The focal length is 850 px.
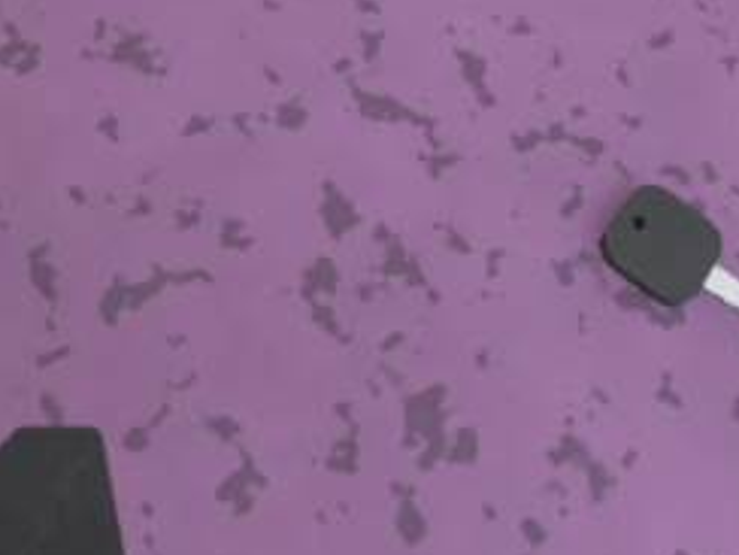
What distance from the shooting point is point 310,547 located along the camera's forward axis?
170mm

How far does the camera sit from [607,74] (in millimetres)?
219

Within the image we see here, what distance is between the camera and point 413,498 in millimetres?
176

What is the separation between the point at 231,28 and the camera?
0.206m

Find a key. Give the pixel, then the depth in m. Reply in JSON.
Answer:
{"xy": [679, 256], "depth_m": 0.201}

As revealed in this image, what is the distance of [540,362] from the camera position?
0.623 feet
